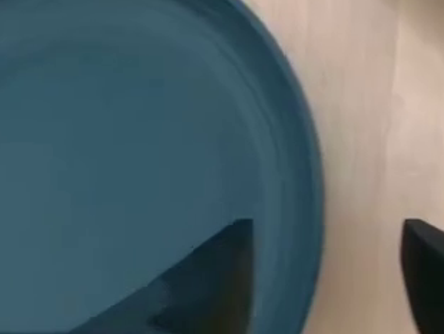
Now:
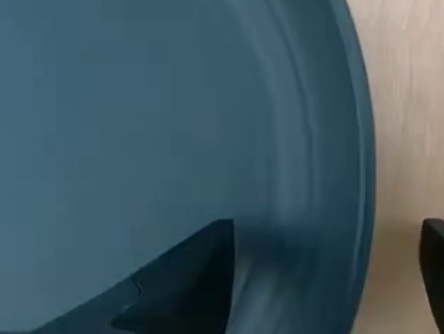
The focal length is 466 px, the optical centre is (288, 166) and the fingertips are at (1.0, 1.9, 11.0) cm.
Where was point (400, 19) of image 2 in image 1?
[348, 113]
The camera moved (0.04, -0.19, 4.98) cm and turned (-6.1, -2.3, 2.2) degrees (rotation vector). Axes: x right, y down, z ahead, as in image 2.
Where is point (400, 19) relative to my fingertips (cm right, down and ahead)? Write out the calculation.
Same point in image 1: (348, 113)
Lens distortion: small
Corrected for the turn = (348, 113) rotated by (6.1, 2.3, -2.2) degrees = (365, 59)
Shift in y = 59 − 19 = 40 px
Pixels from centre = 59 − 166 = -107 px
Depth = (focal length × move down − pixels from centre × move ahead) ÷ shift = (466 × (-0.19) − (-107) × 4.98) ÷ 40 = (-88.54 − (-532.86)) ÷ 40 = 444.32 ÷ 40 = 11.1 cm
Right of the camera = (x − centre x) × depth ÷ focal length = (400 − 288) × 11.1 ÷ 466 = 2.7 cm
Down from the camera = (y − centre y) × depth ÷ focal length = (19 − 166) × 11.1 ÷ 466 = -3.5 cm
Offset = (right, down, depth) − fingertips = (2.7, -3.5, 11.1) − (1.0, 1.9, 11.0) = (1.7, -5.4, 0.1) cm
Between the fingers? no
